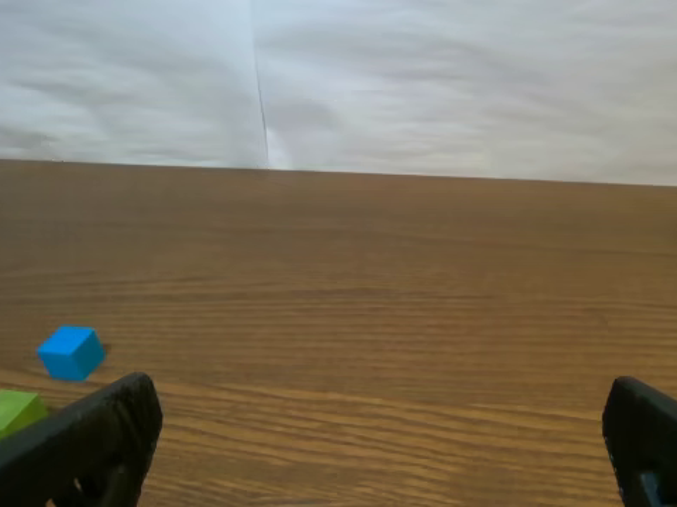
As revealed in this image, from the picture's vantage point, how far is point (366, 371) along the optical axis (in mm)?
334

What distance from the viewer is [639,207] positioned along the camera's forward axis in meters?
0.524

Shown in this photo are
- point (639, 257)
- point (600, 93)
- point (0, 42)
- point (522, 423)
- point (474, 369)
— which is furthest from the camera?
point (0, 42)

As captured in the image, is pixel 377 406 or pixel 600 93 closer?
pixel 377 406

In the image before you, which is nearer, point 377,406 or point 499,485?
point 499,485

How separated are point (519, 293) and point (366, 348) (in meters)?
0.152

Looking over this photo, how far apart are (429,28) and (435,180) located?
0.185 metres

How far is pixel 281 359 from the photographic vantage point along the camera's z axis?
35.0 centimetres

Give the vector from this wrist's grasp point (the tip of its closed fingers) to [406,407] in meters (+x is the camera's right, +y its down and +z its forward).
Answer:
(0.037, 0.071, 0.205)

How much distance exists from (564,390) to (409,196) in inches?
12.87

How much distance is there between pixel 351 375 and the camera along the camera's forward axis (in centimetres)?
33.2

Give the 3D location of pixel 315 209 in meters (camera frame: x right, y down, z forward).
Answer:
(-0.026, -0.053, 0.559)

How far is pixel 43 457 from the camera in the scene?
2.90 inches

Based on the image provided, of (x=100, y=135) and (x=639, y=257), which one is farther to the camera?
(x=100, y=135)

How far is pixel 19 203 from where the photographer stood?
2.002 feet

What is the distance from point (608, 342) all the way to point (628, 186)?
1.083 ft

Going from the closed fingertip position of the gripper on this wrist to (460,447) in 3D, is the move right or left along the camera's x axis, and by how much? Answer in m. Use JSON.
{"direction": "right", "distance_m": 0.065}

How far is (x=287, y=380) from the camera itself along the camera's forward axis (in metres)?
0.331

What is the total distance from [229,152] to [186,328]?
0.352m

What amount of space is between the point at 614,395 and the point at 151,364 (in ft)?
1.095

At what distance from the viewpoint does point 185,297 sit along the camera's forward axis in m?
0.422

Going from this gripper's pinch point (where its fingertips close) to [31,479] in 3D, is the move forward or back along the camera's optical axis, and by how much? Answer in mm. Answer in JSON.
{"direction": "back", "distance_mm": 28}

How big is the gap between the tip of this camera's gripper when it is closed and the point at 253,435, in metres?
0.221

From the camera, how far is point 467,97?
1.849 ft

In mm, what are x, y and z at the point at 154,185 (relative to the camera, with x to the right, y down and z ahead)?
(-243, -91, 640)

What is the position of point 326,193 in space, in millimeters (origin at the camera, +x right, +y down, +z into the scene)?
(-14, -76, 592)

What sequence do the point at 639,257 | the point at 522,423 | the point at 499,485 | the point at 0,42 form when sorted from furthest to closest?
the point at 0,42 → the point at 639,257 → the point at 522,423 → the point at 499,485
